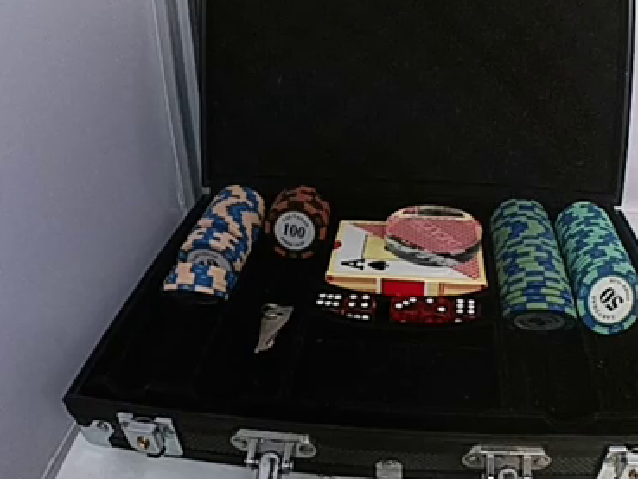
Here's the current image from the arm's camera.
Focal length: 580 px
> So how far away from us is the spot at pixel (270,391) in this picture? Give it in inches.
Roughly 10.9in.
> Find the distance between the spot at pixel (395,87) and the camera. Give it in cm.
Roughly 37.4cm.
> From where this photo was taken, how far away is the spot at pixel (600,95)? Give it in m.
Roughly 0.351m.
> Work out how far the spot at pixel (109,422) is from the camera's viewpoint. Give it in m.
Roughly 0.246m.
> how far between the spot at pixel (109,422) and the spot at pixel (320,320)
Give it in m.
Roughly 0.122m.
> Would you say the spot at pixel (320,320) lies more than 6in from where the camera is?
Yes.
